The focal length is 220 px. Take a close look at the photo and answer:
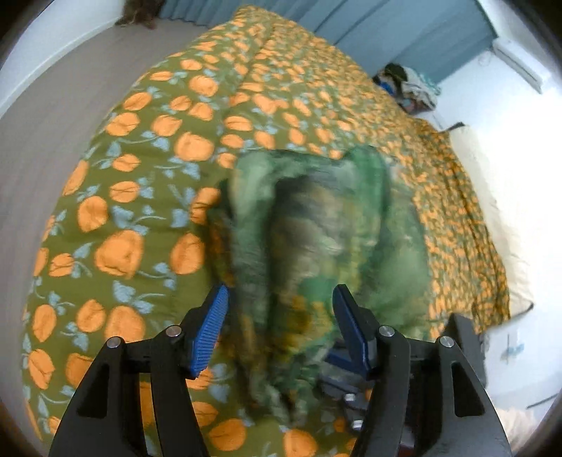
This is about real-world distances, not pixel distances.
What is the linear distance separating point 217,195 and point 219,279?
0.095 metres

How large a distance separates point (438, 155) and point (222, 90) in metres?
1.557

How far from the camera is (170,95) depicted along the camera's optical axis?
0.237m

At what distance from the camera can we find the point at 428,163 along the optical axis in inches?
41.70

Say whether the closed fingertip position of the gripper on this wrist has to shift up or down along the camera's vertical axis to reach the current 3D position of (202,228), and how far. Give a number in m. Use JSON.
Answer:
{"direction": "up", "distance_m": 0.039}

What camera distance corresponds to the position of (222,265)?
0.666ft

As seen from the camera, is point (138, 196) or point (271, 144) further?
point (271, 144)

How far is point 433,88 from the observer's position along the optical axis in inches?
61.48

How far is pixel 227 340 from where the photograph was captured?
184mm

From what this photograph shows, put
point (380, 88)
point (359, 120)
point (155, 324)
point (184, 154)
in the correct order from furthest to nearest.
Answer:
point (380, 88) > point (359, 120) > point (184, 154) > point (155, 324)

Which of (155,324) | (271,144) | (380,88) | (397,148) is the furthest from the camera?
(380,88)

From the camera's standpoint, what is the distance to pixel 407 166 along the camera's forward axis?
0.736m

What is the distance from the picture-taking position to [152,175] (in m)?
0.202

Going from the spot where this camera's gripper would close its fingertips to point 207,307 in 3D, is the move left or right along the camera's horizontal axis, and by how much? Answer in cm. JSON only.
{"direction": "left", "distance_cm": 3.1}

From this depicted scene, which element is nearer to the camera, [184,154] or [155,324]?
[155,324]

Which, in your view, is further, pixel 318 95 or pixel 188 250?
pixel 318 95

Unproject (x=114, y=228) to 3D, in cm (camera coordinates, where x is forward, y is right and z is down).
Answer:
(16.6, -15.8, -0.4)

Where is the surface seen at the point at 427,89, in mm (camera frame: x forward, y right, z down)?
(1571, 1666, -1591)

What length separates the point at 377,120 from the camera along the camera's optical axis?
74.0cm

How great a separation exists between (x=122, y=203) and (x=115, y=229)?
0.028 metres

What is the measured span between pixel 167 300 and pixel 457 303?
91.7 centimetres

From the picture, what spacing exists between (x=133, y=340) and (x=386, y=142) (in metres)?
0.858

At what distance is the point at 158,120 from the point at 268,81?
30.4cm

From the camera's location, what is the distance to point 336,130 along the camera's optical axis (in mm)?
456

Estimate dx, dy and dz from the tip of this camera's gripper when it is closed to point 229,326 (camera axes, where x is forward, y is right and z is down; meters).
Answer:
(0.054, -0.044, 0.052)

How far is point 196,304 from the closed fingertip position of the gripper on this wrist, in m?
0.100

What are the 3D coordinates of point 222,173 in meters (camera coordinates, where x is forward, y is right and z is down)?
(0.252, -0.068, -0.073)
